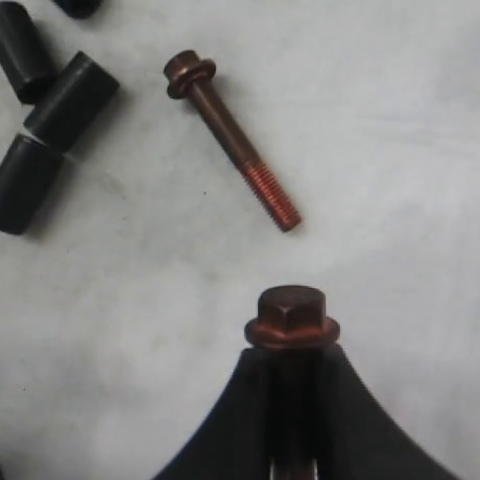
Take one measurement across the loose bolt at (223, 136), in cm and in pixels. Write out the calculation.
Actual size: about 6.3 cm
Edge pixels: (177, 54), (269, 215)
Apparent size = sqrt((269 - 177)^2 + (215 - 54)^2) = 185 px
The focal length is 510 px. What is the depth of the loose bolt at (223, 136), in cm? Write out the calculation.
Distance from the camera = focal length * actual size / apparent size = 510 * 6.3 / 185 = 17.4 cm
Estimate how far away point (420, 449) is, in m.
0.07
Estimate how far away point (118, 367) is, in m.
0.19
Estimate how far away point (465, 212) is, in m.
0.18
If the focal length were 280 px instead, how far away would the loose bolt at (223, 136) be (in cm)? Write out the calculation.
Distance from the camera = focal length * actual size / apparent size = 280 * 6.3 / 185 = 9.5 cm
